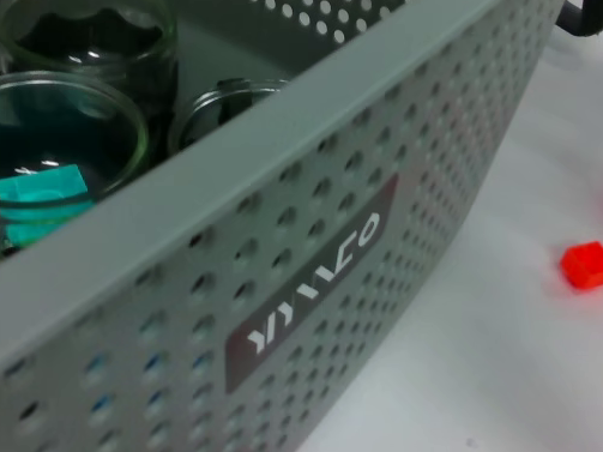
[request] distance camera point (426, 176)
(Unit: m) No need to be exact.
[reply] The camera is 0.19 m from point (426, 176).
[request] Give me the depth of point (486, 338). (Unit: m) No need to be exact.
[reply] Close to 0.28 m.
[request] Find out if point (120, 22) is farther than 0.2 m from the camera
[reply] yes
